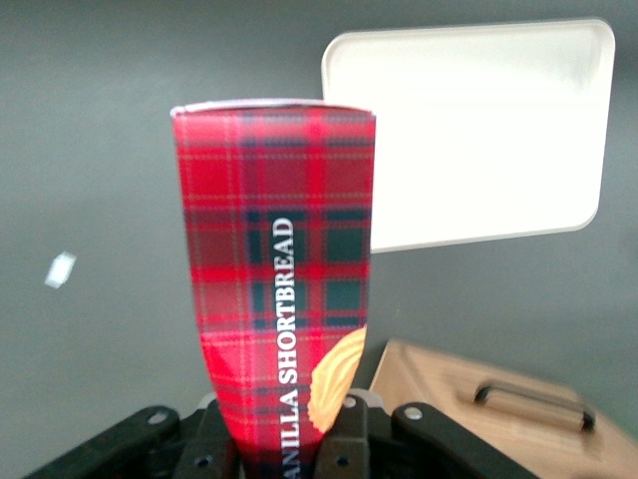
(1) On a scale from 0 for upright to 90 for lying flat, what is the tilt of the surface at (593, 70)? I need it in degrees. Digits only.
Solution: 90
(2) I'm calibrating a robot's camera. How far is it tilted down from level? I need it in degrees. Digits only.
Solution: 75
